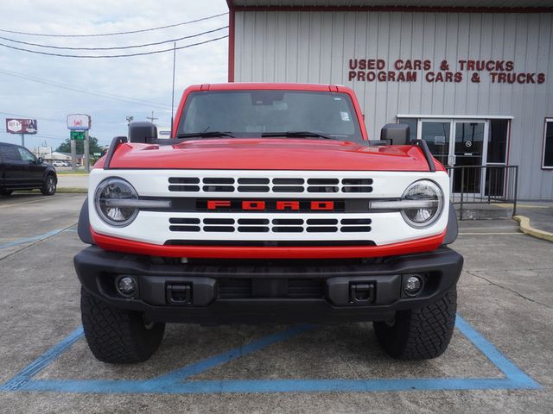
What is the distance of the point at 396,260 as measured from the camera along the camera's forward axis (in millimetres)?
2201

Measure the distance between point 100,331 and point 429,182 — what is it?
6.57 ft

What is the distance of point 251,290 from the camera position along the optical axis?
2.11 m

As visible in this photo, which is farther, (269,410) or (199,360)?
(199,360)

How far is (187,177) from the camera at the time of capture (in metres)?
2.12

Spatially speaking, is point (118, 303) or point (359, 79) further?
point (359, 79)

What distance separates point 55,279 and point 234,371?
295cm

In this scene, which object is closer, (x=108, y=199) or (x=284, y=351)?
(x=108, y=199)

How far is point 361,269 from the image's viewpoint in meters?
2.13

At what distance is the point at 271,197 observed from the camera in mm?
2123

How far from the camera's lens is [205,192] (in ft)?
6.93

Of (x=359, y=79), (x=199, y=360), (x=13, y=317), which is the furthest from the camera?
(x=359, y=79)

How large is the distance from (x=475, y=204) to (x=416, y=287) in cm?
827

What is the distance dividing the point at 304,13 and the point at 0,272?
957 centimetres

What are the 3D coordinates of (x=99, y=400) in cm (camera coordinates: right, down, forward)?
(-95, 104, 232)

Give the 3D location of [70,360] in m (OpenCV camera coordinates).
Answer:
(-1.33, 1.00, 2.79)

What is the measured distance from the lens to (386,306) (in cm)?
214

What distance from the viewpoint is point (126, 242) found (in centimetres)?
216

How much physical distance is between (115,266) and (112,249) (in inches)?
5.9

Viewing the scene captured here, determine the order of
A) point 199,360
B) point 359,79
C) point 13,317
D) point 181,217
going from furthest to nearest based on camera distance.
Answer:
point 359,79 > point 13,317 > point 199,360 > point 181,217

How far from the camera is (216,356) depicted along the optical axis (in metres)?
2.87

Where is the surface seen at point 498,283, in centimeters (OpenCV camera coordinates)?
(234, 81, 455)

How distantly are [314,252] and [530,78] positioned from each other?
12.5 meters
